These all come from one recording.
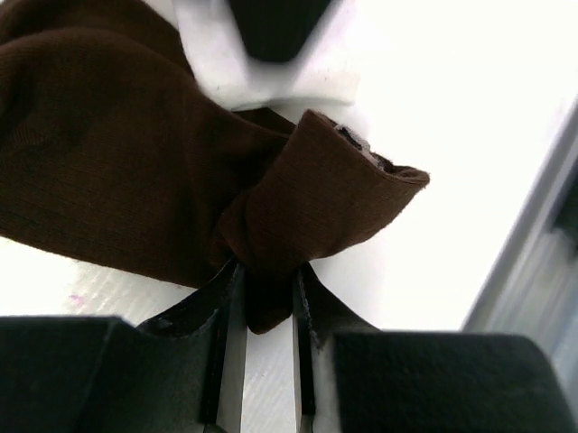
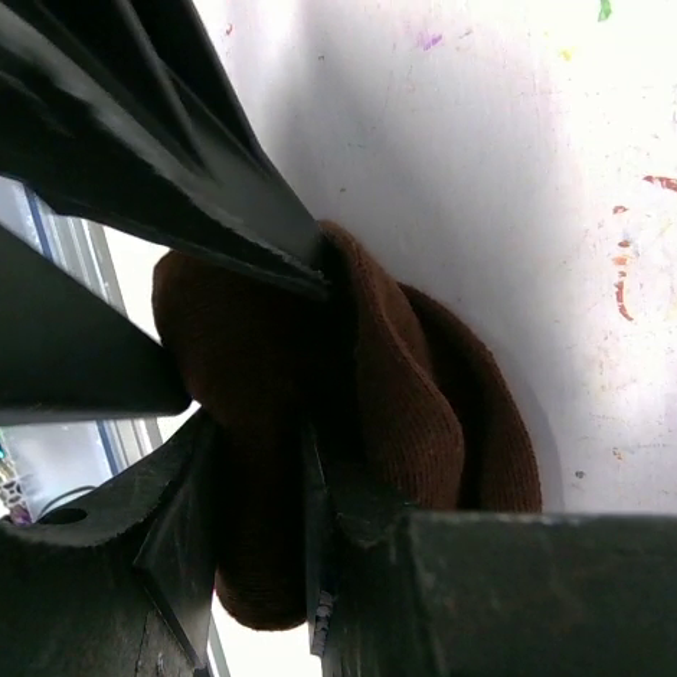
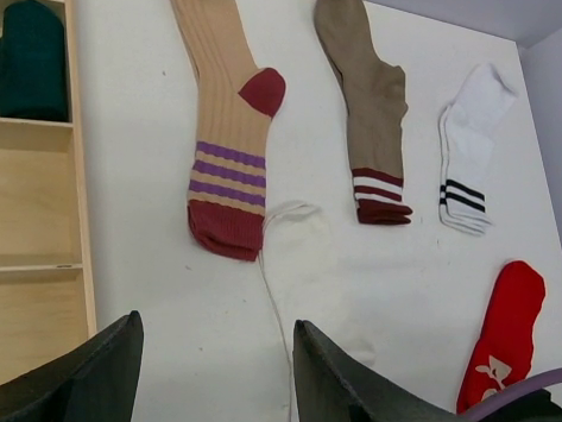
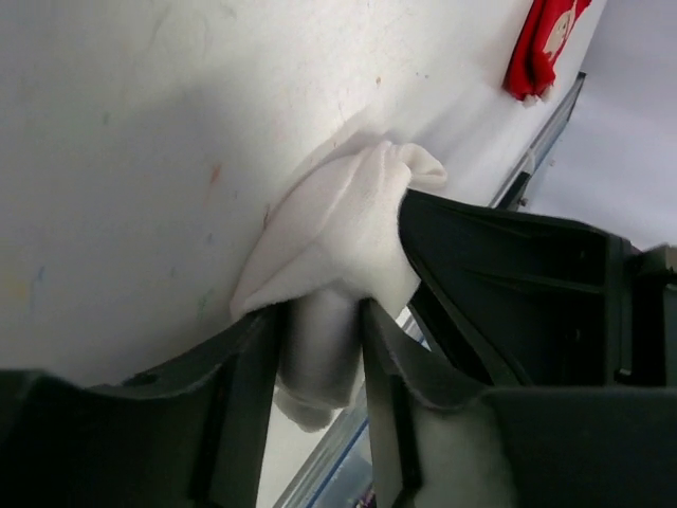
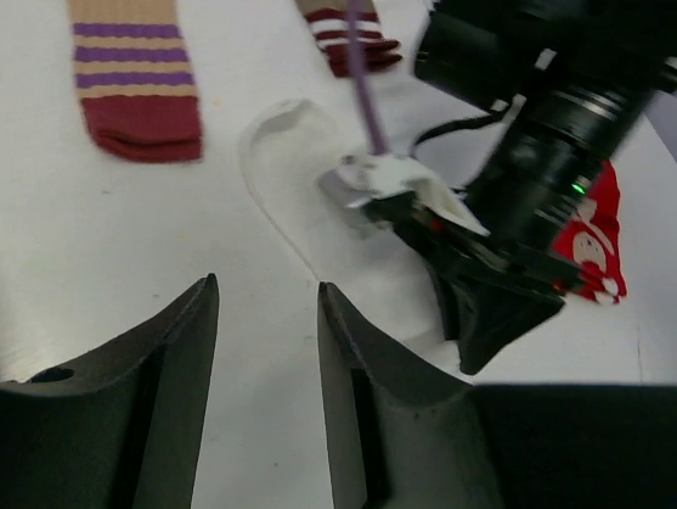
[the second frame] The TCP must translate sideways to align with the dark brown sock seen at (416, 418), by 3.0 cm to the right.
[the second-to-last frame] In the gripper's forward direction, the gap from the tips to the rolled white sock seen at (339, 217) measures 1.2 cm.
